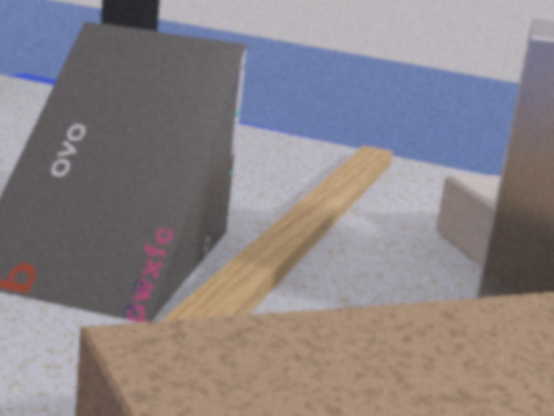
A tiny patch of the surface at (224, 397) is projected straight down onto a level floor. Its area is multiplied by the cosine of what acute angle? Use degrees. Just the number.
0
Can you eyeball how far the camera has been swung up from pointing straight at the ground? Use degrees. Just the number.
72
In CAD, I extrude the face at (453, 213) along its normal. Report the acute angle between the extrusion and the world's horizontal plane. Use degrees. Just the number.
0
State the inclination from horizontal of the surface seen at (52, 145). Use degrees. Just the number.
39
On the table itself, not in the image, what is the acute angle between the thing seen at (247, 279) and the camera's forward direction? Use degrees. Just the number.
16
